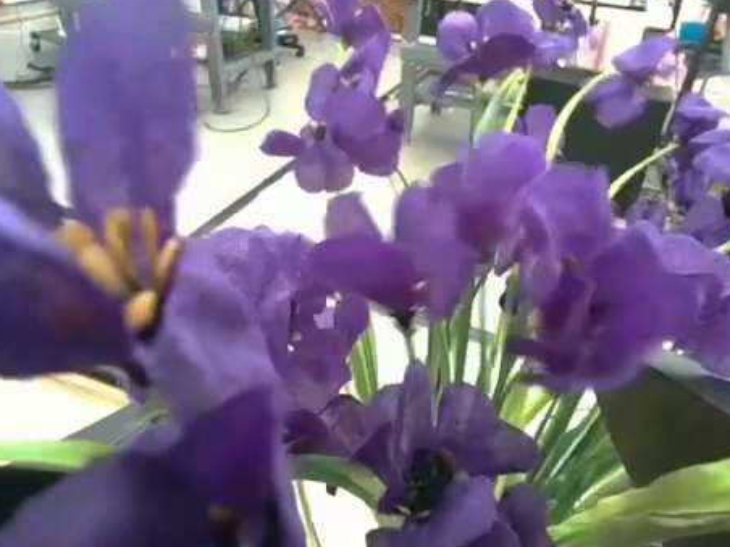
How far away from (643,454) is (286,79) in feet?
12.763

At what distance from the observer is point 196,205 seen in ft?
7.658

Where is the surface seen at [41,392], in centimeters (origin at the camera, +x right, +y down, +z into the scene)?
(-26.8, 9.9, 45.2)

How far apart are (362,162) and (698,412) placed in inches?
3.96

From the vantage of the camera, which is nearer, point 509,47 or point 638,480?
point 638,480

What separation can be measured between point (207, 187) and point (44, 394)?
212.7 centimetres

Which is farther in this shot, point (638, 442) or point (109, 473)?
point (638, 442)

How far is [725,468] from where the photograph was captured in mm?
68

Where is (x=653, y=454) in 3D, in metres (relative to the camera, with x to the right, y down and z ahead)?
(0.048, 0.030, 0.084)

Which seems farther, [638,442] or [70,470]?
[638,442]

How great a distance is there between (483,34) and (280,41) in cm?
419.1

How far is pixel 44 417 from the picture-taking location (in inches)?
17.03

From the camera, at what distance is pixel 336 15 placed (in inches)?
6.31

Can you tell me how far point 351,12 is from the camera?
0.519ft

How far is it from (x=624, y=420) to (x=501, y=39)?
0.104 m

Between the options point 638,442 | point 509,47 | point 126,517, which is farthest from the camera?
point 509,47

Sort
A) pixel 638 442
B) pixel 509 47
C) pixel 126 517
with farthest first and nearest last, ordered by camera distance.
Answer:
1. pixel 509 47
2. pixel 638 442
3. pixel 126 517

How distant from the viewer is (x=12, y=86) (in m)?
3.348

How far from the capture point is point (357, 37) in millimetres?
154

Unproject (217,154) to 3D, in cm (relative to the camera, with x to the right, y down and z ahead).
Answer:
(-75.4, -61.7, 274.5)

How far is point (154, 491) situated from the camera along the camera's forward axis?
0.058 m

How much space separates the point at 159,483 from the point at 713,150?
6.77 inches

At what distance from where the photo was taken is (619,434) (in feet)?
0.307
